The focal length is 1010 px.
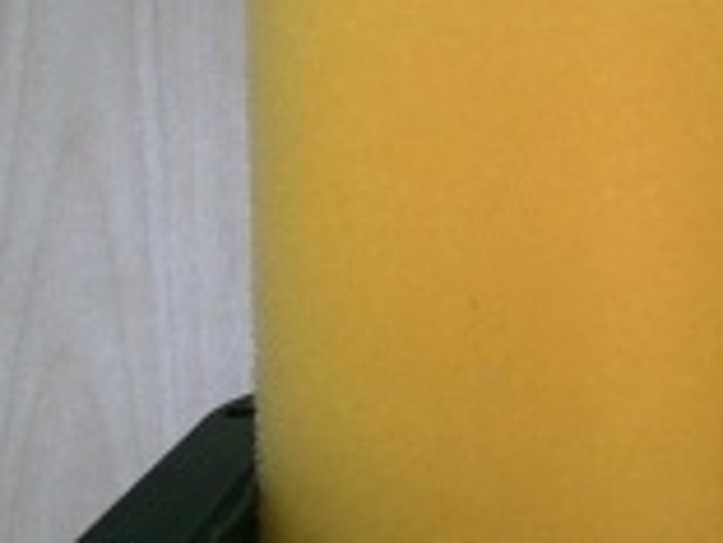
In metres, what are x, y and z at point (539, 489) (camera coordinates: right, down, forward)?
(0.012, 0.015, 0.067)

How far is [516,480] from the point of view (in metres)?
0.068

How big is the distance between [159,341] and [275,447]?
4.69 inches

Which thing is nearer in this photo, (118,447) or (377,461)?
(377,461)

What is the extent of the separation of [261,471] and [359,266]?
1.7cm

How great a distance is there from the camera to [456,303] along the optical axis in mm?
71

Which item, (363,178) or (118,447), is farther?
(118,447)

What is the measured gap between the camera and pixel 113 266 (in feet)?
0.653

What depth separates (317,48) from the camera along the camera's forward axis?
79mm

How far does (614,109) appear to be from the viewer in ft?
0.231

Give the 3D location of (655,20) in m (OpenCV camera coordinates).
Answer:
(0.021, -0.018, 0.071)

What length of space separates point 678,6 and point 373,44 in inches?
0.88

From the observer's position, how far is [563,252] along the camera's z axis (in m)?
0.069

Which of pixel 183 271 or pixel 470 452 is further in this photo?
pixel 183 271

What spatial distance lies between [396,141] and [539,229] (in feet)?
0.040

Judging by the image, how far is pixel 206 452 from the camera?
85mm

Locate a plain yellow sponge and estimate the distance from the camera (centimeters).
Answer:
(720, 368), 6.5 centimeters

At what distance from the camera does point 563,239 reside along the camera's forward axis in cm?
7.0
